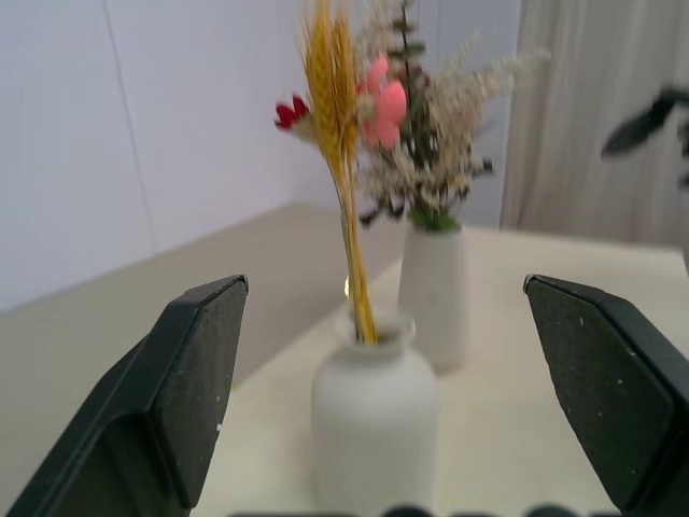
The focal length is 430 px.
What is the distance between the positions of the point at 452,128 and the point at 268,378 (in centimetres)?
28.6

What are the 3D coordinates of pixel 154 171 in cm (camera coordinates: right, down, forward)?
(-32.5, -15.3, 72.4)

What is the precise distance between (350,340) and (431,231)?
172 mm

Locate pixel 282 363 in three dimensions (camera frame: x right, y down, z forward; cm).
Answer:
(-6.4, 10.6, 44.2)

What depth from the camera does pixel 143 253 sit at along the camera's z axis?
738 mm

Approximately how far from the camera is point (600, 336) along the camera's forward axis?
0.238ft

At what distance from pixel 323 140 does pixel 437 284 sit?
0.21 meters

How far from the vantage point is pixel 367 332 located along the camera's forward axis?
0.796ft

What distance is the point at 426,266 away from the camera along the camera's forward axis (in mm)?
381

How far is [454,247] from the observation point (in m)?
0.38

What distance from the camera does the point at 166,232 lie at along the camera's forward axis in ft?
2.52

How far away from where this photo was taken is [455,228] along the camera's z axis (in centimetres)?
37.9

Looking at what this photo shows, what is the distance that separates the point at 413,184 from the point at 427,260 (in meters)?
0.08

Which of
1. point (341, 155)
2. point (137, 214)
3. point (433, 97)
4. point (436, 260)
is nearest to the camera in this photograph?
point (341, 155)

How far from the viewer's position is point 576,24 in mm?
1271

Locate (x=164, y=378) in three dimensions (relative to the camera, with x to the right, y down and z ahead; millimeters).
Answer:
(-26, 17, 62)

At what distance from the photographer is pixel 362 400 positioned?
8.68 inches

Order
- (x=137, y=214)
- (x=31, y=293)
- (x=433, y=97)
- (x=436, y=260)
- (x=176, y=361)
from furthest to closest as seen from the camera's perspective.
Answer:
1. (x=137, y=214)
2. (x=31, y=293)
3. (x=436, y=260)
4. (x=433, y=97)
5. (x=176, y=361)

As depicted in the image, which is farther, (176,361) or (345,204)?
(345,204)

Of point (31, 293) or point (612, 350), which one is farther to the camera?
point (31, 293)

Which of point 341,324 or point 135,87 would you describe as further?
point 135,87

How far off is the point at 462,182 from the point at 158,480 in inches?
12.80
